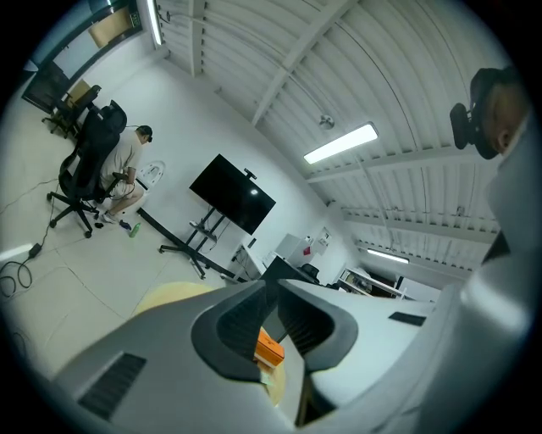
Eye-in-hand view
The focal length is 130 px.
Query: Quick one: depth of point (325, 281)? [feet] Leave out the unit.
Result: 19.0
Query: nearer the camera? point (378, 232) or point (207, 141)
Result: point (207, 141)
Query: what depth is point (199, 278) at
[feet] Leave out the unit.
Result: 9.0
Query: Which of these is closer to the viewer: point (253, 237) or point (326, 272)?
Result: point (253, 237)
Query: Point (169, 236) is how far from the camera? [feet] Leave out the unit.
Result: 10.2
